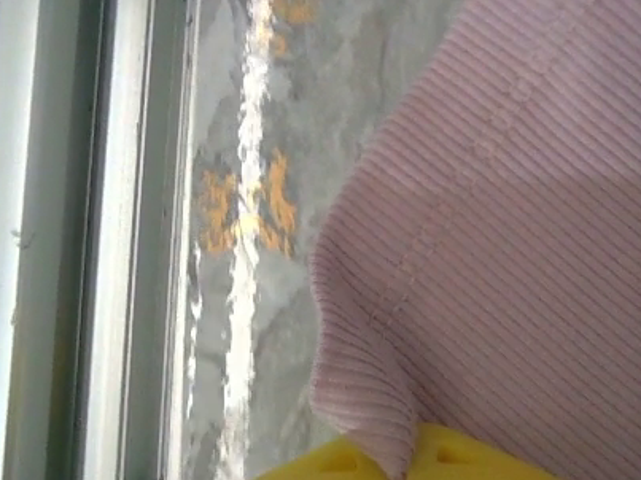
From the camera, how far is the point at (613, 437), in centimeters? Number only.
8.6

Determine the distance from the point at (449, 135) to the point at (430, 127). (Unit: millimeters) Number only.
3

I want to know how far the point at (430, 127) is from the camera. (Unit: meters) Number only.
0.094

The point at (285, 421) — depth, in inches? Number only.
4.0

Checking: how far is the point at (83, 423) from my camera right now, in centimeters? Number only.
12.0

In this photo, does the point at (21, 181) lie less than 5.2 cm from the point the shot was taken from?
no

